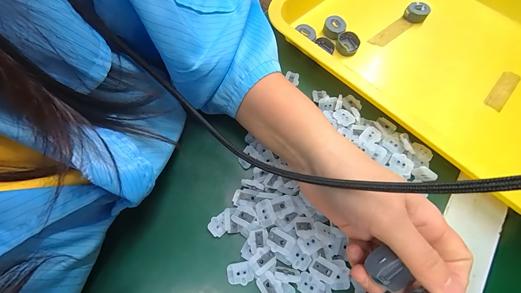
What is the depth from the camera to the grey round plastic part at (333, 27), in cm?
30.5
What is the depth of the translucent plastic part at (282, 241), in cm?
19.6
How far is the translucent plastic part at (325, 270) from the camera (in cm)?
19.5
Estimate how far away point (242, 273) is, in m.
0.198
